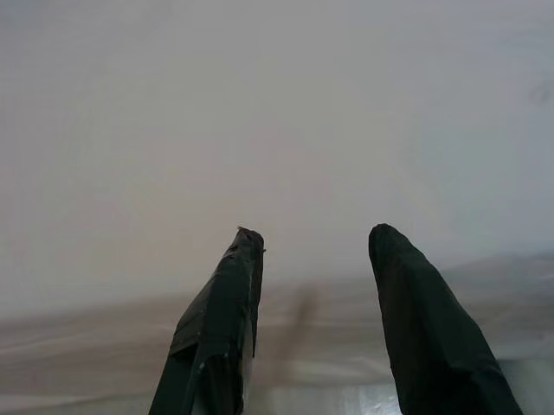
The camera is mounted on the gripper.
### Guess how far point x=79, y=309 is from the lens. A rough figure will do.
Roughly 0.22 meters

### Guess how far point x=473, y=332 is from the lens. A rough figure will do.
Roughly 0.07 meters

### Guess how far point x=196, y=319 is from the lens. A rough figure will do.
Roughly 0.07 meters

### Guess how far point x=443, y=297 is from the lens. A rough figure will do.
Roughly 0.07 meters

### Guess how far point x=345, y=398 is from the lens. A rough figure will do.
Roughly 0.56 meters

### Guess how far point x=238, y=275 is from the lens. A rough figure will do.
Roughly 0.08 meters

